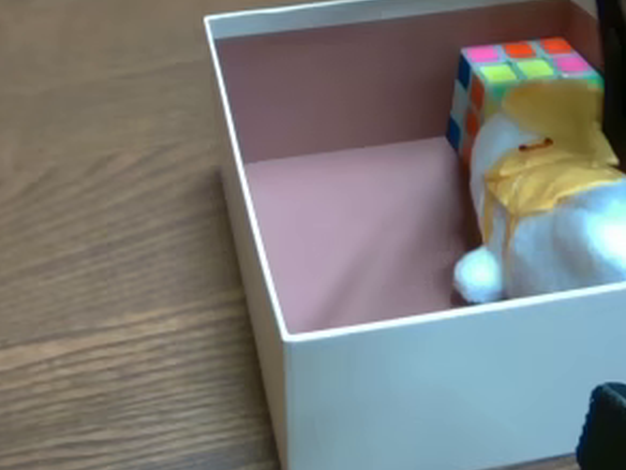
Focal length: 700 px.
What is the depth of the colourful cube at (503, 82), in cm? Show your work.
Actual span ≈ 6.7 cm
Endpoints: (450, 114), (568, 44)
Span in the image = sqrt((568 - 450)^2 + (114 - 44)^2) = 137 px
Distance = focal length * actual span / span in the image = 700 * 6.7 / 137 = 34.2 cm
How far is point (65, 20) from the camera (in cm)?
53.6
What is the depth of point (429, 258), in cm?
31.9
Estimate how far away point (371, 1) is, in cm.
32.8
